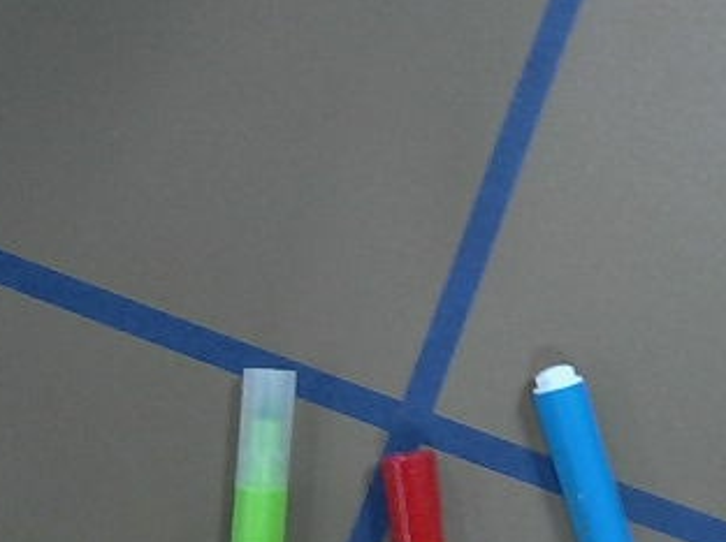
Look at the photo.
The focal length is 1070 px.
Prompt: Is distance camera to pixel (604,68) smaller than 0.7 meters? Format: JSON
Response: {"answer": true}

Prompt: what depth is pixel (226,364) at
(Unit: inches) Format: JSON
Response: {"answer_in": 12.9}

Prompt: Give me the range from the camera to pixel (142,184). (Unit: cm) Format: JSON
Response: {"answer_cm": 33.4}

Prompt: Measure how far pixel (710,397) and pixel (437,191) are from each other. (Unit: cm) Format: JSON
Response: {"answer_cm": 10.5}

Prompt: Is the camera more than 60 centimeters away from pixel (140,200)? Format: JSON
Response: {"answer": false}

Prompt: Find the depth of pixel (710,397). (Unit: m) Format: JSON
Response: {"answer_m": 0.326}

